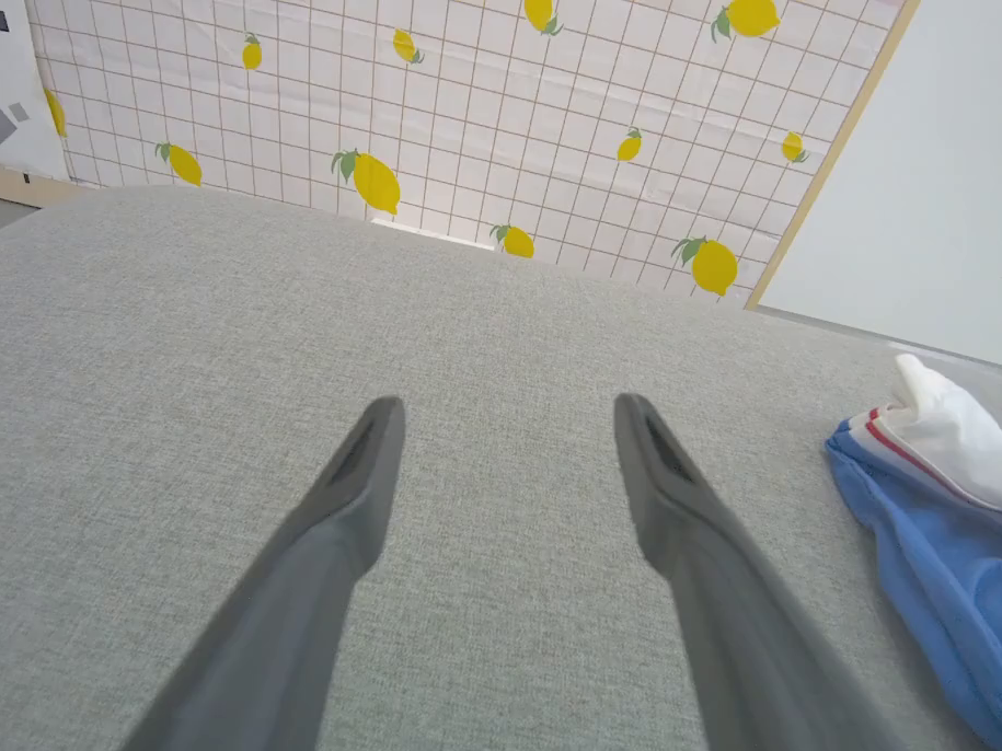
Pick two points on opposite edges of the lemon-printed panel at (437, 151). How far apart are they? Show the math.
Real size ≈ 125.0 cm
Edge pixels: (65, 151), (828, 151)
Size in pixels = 828 - 65 = 763 px
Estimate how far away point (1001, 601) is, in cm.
19.0
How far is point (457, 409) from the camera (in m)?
0.25
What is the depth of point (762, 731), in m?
0.05
